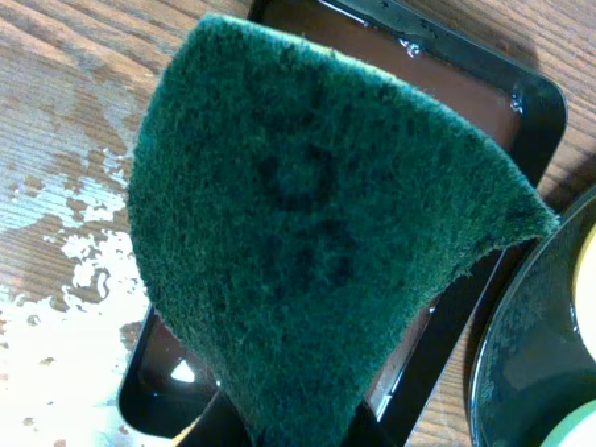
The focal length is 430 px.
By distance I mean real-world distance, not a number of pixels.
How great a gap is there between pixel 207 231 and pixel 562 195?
31.3 cm

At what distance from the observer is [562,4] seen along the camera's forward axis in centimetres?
26.9

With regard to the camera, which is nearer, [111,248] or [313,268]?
[313,268]

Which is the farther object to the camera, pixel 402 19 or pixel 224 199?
pixel 402 19

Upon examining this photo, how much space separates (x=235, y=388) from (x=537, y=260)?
0.30m

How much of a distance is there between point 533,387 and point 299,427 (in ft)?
1.14

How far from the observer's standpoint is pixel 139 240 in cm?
7.3

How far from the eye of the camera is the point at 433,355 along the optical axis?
0.941 feet

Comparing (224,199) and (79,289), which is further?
(79,289)

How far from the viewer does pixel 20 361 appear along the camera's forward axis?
0.872 feet

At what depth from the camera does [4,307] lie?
0.836 ft

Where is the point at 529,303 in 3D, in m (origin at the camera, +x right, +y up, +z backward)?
(0.171, -0.059, -0.319)

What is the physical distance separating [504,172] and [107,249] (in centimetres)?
24.2

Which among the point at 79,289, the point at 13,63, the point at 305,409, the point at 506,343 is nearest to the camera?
the point at 305,409

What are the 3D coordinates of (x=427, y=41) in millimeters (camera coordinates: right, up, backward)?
(75, 105, -247)

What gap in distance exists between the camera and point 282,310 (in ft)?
0.21

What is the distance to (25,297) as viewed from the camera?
0.26 meters

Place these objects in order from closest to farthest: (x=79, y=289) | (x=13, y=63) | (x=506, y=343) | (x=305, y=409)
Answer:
(x=305, y=409) < (x=13, y=63) < (x=79, y=289) < (x=506, y=343)

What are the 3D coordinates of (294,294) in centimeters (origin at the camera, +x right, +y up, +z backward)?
(-0.1, -1.1, -6.4)

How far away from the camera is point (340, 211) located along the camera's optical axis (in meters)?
0.06

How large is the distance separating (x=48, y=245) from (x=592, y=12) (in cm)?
36.9

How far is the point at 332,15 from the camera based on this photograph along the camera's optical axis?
0.24m

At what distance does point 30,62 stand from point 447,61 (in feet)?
0.78
